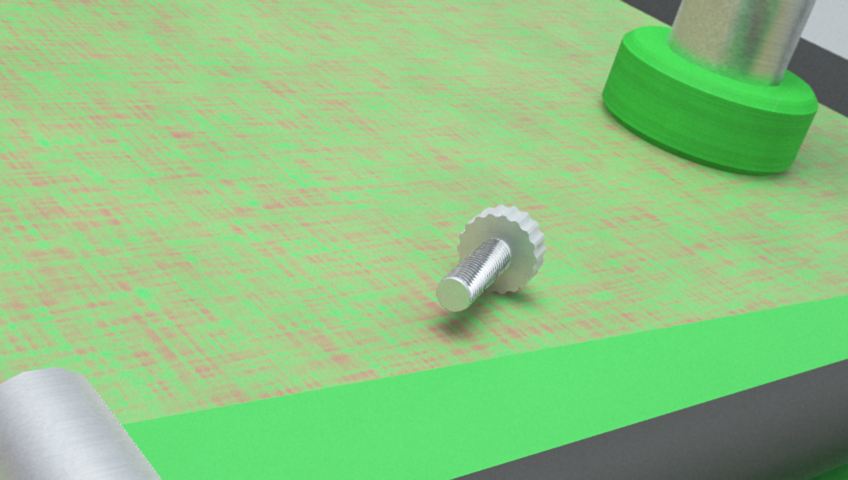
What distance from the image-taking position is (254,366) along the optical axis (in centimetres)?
27.0

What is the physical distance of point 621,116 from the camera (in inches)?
19.83

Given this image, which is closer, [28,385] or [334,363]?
[28,385]

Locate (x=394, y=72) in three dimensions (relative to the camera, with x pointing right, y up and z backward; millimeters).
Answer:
(-12, 70, -486)

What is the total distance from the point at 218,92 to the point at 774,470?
238 millimetres

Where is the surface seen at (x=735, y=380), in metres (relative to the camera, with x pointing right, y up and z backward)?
(0.088, -0.040, -0.329)

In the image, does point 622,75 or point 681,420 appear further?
point 622,75

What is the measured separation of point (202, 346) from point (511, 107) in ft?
0.814

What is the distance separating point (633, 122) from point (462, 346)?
223 millimetres

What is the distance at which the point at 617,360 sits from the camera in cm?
32.0

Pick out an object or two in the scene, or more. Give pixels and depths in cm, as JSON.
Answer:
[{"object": "bolt", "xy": [493, 256], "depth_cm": 31.9}]

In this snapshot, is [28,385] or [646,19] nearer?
[28,385]

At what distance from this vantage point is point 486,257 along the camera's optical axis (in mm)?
317

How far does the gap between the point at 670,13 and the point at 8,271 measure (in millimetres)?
4695

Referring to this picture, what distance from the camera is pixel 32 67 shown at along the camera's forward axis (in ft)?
1.265

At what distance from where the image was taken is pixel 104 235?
30.3 centimetres

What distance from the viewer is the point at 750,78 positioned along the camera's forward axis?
1.611 ft

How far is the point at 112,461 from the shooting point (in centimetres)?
18.8
